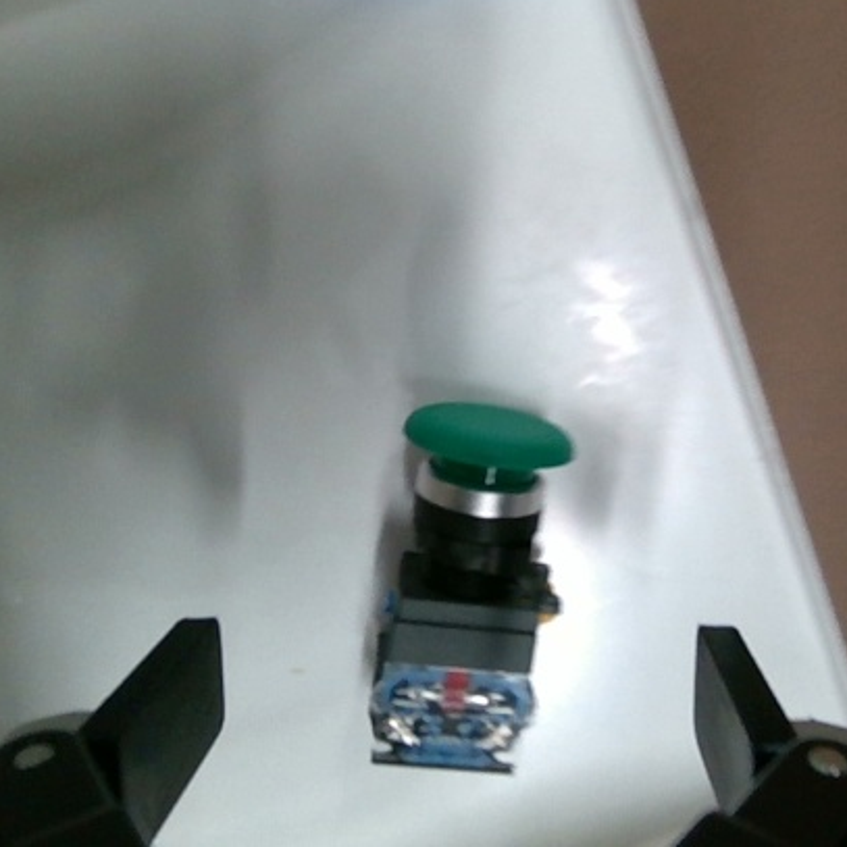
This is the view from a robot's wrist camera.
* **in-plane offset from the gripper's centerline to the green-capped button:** 0.00 meters to the right, then 0.03 meters up
